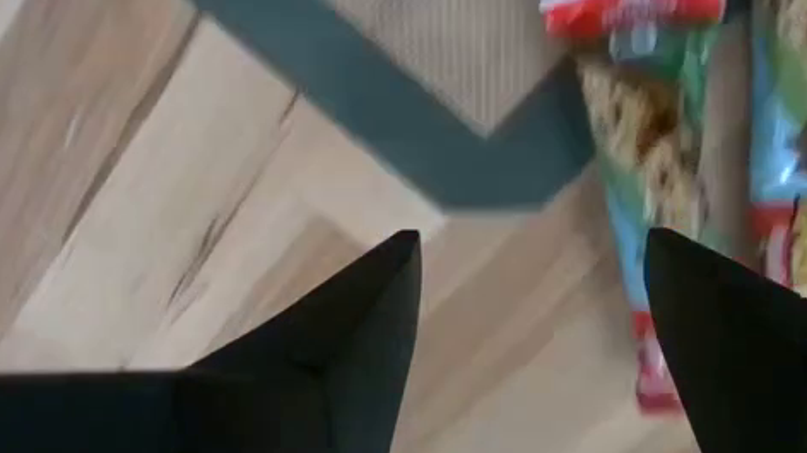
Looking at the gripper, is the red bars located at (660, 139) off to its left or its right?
To reach the red bars located at (660, 139), the hand has to go right.
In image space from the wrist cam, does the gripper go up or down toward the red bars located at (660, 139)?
The gripper, to aim squarely at the red bars located at (660, 139), must move in the image up.
